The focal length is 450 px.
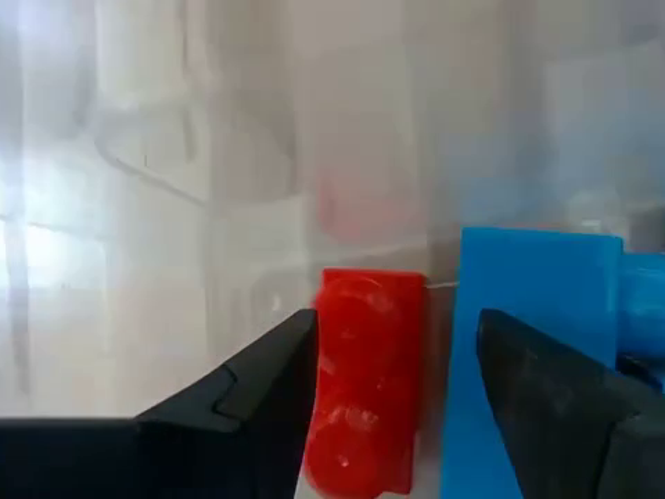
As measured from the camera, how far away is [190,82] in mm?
190

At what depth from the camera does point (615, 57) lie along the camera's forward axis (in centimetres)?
13.5

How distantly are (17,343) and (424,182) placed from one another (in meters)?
0.19

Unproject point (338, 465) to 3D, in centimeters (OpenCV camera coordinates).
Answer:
(0.2, 6.0, 12.3)

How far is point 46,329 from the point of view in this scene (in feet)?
0.67

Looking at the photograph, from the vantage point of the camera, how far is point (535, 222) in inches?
5.49

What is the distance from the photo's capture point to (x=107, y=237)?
0.20 metres

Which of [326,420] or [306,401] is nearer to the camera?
[306,401]

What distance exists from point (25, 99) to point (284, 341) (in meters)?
0.21

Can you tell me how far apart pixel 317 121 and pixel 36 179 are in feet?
0.46

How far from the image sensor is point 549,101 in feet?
0.46

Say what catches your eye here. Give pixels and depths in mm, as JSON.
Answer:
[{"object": "red block", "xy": [363, 381], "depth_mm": 125}]

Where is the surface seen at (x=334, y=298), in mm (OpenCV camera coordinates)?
(1, 14, 128)

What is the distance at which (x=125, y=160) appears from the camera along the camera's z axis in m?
0.20

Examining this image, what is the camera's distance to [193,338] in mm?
179

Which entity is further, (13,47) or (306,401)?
(13,47)

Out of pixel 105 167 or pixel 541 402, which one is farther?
pixel 105 167

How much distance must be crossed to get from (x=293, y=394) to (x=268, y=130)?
0.12 meters
